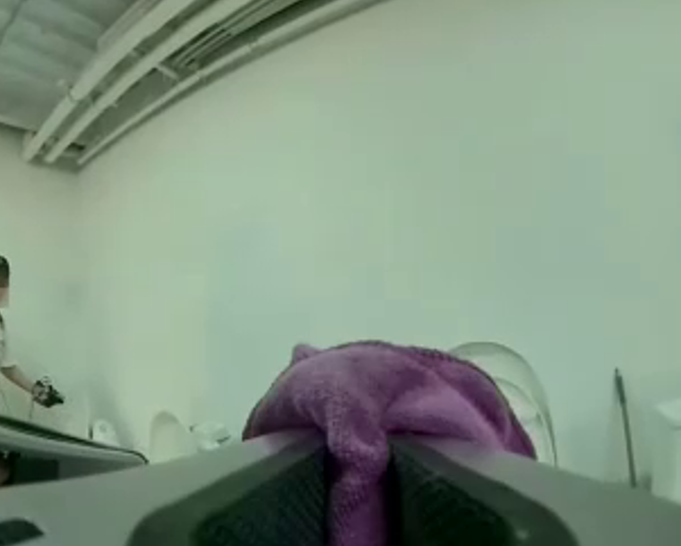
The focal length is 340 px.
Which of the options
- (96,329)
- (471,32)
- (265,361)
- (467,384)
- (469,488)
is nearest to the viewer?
(469,488)

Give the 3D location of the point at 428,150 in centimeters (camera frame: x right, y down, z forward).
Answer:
(35.2, -49.0, 129.2)

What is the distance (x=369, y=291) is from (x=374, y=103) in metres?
0.822

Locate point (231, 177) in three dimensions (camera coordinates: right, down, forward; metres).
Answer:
(-0.585, -0.507, 1.754)

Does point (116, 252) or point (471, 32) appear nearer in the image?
point (471, 32)

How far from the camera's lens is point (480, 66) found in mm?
1192

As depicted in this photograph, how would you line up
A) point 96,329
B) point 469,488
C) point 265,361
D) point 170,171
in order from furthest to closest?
point 96,329 > point 170,171 > point 265,361 > point 469,488

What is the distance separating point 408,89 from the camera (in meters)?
1.329

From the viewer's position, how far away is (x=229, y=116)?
5.851ft

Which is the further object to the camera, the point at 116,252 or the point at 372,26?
the point at 116,252

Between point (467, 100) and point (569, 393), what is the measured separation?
118.0 cm

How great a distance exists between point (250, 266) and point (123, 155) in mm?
1596

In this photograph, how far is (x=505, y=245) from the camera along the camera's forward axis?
116.5cm

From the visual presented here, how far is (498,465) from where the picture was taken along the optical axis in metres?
0.077

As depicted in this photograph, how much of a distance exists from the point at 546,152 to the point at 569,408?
94.3cm

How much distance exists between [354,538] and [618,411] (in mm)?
1377

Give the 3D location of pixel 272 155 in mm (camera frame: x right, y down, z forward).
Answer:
(-341, -585, 1635)

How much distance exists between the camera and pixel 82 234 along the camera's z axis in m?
2.539

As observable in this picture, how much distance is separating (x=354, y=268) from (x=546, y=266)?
754 mm

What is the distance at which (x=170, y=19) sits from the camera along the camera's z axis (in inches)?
56.98

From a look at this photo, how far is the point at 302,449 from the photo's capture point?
0.291 feet

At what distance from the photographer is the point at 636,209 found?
95.1cm

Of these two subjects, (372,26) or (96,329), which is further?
(96,329)
